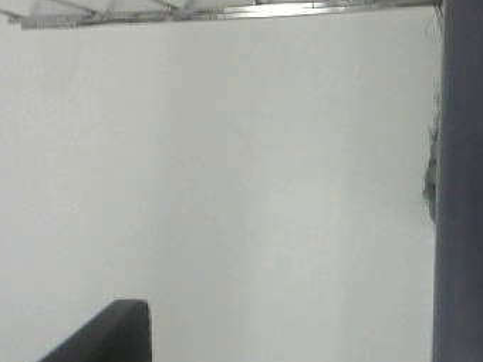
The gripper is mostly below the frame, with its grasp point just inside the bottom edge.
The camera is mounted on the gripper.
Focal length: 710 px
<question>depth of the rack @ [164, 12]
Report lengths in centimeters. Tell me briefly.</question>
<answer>Maybe 31.5 centimeters.</answer>
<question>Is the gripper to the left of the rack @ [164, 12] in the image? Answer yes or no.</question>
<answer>no</answer>
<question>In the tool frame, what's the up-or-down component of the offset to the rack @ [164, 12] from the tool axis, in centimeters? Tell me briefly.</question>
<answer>2.3 centimeters up in the wrist view.</answer>
